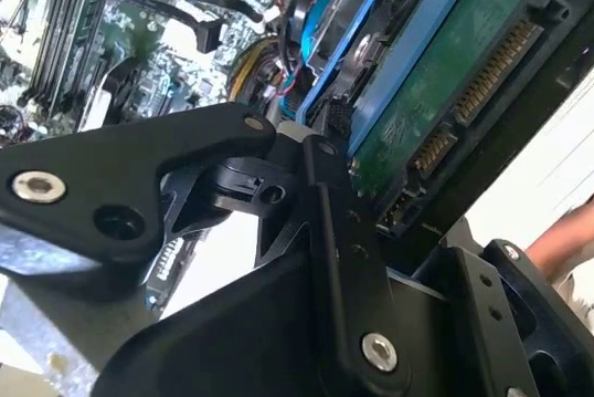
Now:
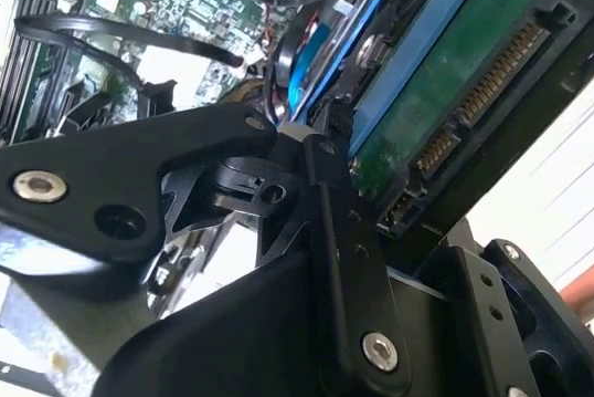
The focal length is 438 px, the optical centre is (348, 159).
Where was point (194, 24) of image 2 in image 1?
out of view
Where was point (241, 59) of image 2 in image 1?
[261, 15]
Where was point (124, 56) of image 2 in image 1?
[150, 24]
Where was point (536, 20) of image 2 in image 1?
moved
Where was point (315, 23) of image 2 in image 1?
out of view
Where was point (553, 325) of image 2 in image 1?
on the gripper
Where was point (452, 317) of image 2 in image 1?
on the gripper
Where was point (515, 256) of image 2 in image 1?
on the gripper
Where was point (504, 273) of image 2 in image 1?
on the gripper
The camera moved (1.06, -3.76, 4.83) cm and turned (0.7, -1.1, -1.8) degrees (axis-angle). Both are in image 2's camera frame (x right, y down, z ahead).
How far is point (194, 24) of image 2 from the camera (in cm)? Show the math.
Match in image 1: out of view, so can't triangulate
Depth ≈ 31.9 cm
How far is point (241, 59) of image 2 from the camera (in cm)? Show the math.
Match in image 1: (261, 15)
Lens distortion: small
Corrected for the turn = (261, 15) rotated by (-0.7, 1.1, 1.8) degrees = (274, 19)
Disparity in y = 19 − 59 = -40 px
Pixels from centre = 19 − 159 = -140 px
Depth = (focal length × move down − pixels from centre × move ahead) / disparity = (438 × (-3.76) − (-140) × 4.83) / (-40) = (-1646.88 − (-676.2)) / (-40) = -970.68 / (-40) = 24.3 cm
